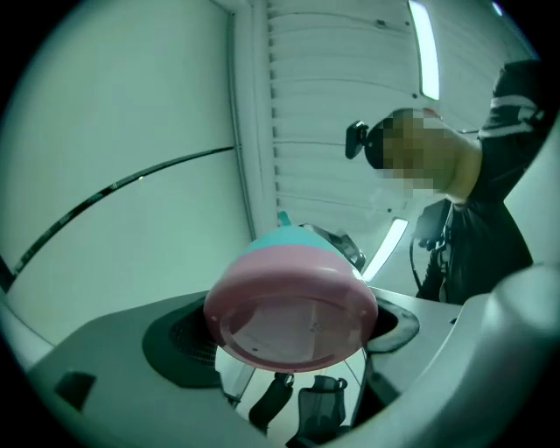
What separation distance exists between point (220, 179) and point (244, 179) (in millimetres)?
397

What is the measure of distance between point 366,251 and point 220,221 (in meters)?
2.224

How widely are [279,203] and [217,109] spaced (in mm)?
1462

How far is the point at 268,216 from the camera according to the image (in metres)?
1.995

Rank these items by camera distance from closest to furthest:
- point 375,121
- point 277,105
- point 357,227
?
point 375,121
point 277,105
point 357,227

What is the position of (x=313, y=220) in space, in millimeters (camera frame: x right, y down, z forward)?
(441, -64, 2047)

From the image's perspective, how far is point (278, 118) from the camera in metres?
1.374

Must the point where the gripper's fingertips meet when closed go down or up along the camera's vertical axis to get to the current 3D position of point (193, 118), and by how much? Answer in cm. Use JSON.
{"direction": "up", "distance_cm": 90.6}

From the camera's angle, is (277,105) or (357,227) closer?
(277,105)

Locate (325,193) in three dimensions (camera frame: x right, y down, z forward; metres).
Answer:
(0.543, -0.430, 1.757)

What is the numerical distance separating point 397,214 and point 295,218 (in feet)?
5.021

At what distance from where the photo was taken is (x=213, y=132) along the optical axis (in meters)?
0.995

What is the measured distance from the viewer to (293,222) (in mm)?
2181

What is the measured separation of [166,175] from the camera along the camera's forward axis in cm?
70.3

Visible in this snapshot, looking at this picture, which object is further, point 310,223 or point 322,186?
point 310,223

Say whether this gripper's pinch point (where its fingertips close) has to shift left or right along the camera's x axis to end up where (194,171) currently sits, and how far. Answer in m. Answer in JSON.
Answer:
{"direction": "left", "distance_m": 0.754}

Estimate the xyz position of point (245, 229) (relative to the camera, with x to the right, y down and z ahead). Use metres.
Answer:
(-0.580, 0.068, 1.876)

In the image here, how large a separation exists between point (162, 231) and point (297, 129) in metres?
1.697

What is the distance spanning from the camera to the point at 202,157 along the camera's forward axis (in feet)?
3.163

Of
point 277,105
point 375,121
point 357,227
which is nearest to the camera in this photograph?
point 375,121

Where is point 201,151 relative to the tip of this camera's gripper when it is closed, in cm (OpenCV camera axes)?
(-72.5, -68.2, 83.2)

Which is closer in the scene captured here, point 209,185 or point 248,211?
point 209,185

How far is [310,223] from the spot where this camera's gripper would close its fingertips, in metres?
2.021

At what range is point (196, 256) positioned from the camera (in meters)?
1.070

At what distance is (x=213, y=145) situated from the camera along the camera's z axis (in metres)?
1.040

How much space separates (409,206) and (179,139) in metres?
2.582

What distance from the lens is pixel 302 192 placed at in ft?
6.061
